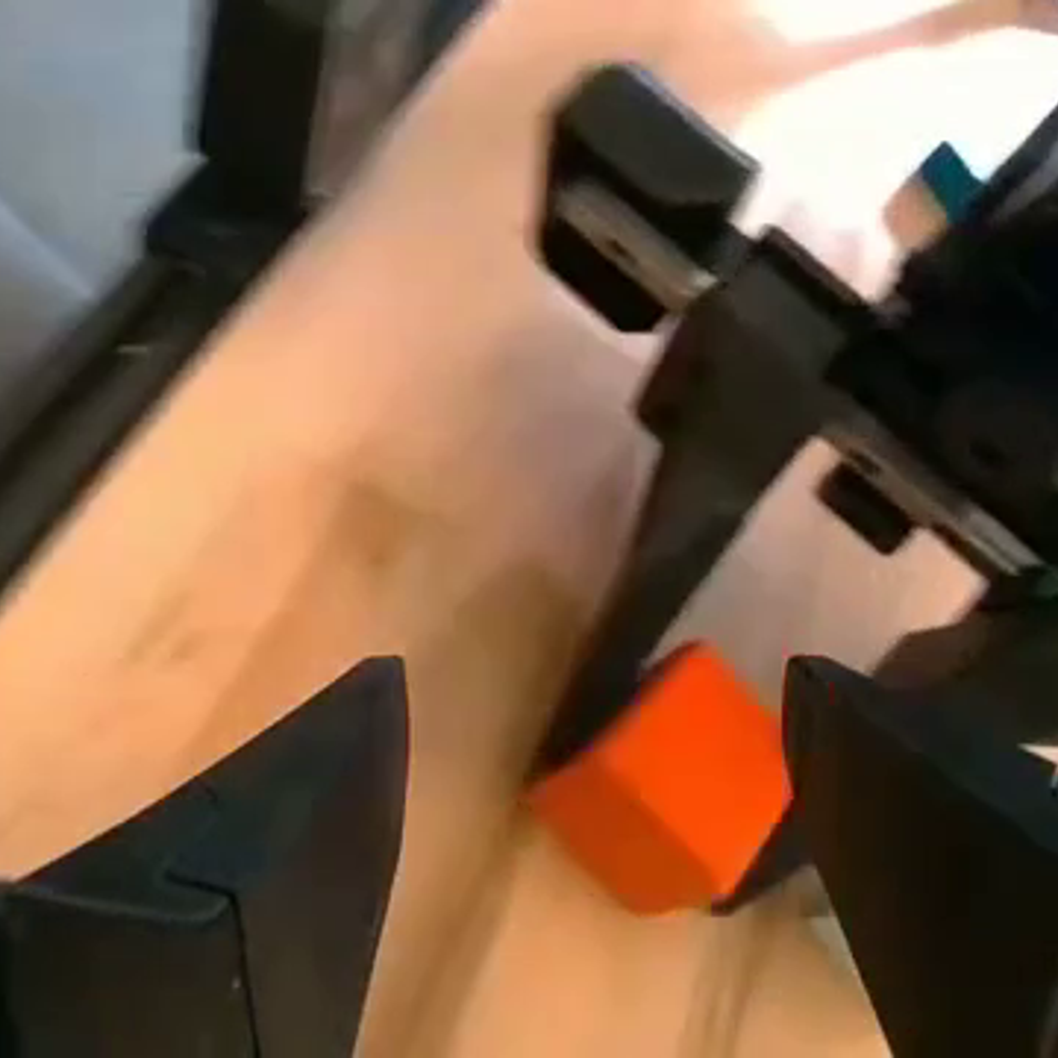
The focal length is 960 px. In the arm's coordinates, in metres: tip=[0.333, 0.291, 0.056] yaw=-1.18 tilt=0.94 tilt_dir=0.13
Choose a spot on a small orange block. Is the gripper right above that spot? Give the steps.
Small orange block: pixel (659, 806)
Going straight down, the gripper lands at: (457, 821)
Offset right in the picture: about 0.026 m
Offset up in the picture: about -0.001 m
Picture right, in the arm's axes = (cos(yaw), sin(yaw)) = (cos(-1.18), sin(-1.18)) = (0.381, -0.925)
Picture up, in the arm's axes = (-sin(yaw), cos(yaw)) = (0.925, 0.381)
Move = offset right * picture right + offset up * picture up = 0.026 * (0.381, -0.925) + (-0.001) * (0.925, 0.381) = (0.009, -0.024) m
New position = tip + move = (0.333, 0.291) + (0.009, -0.024) = (0.342, 0.267) m
Length of the move = sqrt(0.009^2 + (-0.024)^2) = 0.026 m
Lined up (within 0.02 m)? 0.026 >= 0.02, so no
